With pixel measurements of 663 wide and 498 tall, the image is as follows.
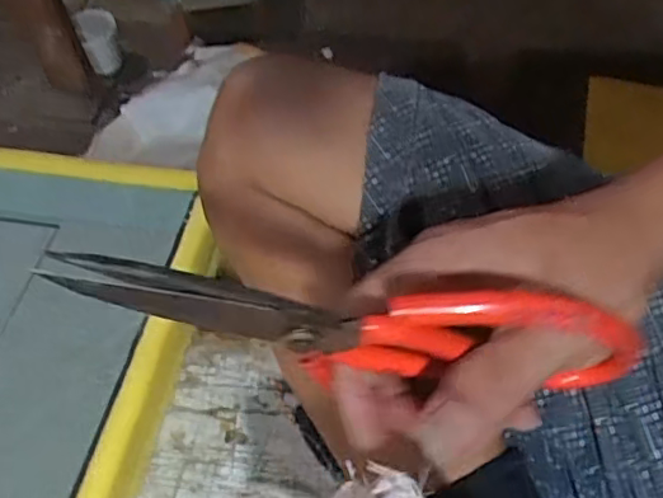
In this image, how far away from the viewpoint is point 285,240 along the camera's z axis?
16.15 inches

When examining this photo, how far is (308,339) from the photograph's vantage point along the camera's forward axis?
8.75 inches

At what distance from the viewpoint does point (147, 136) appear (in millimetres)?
1530

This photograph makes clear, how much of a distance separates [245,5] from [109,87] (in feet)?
1.25

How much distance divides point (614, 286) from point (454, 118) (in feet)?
0.67

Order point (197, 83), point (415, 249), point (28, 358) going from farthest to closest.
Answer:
point (197, 83), point (28, 358), point (415, 249)

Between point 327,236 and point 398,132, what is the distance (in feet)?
0.24

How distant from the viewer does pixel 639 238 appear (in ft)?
0.81

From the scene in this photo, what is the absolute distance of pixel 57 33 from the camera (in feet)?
5.60

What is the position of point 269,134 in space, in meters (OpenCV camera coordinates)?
(-0.036, -0.068, 0.416)

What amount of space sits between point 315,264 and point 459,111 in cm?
13.2

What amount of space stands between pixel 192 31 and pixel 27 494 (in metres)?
1.49

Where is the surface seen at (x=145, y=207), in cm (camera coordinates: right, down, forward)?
(-15.2, -3.4, 57.6)

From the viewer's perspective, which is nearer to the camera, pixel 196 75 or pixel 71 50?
pixel 196 75

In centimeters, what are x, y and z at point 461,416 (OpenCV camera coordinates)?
(4.1, 5.3, 22.2)

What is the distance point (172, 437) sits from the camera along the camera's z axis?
0.51m

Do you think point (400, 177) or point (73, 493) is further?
point (73, 493)

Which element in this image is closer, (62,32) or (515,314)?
(515,314)

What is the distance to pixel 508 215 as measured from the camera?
0.851ft

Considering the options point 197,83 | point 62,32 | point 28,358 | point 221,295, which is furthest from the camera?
point 62,32

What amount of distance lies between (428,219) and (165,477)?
0.27 metres

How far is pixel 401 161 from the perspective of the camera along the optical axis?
39.9cm

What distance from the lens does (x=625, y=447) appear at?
36.5cm
